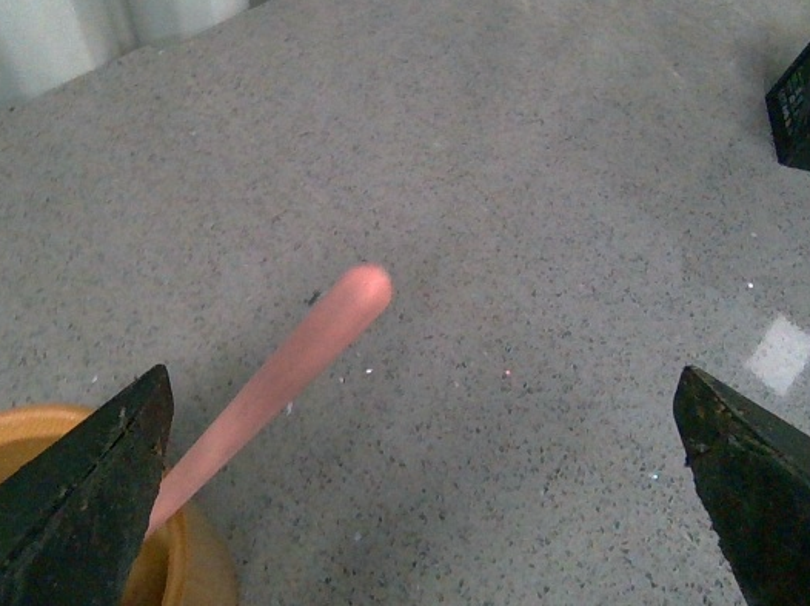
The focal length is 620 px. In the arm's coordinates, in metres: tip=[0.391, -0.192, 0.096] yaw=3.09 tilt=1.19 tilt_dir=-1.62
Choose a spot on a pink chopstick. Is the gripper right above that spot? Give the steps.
Pink chopstick: pixel (284, 383)
Where the gripper would land: (366, 588)
Offset right in the picture ≈ -0.021 m
Offset up in the picture ≈ 0.004 m
Picture right, in the arm's axes = (cos(yaw), sin(yaw)) = (cos(3.09), sin(3.09)) = (-0.999, 0.052)
Picture up, in the arm's axes = (-sin(yaw), cos(yaw)) = (-0.052, -0.999)
Move = offset right × picture right + offset up × picture up = -0.021 × (-0.999, 0.052) + 0.004 × (-0.052, -0.999) = (0.021, -0.005) m
Goal = tip + move = (0.391, -0.192) + (0.021, -0.005) = (0.412, -0.197) m
Distance to move = √(0.021² + (-0.005)²) = 0.022 m
Lined up (within 0.02 m)? 0.022 ≥ 0.02, so no
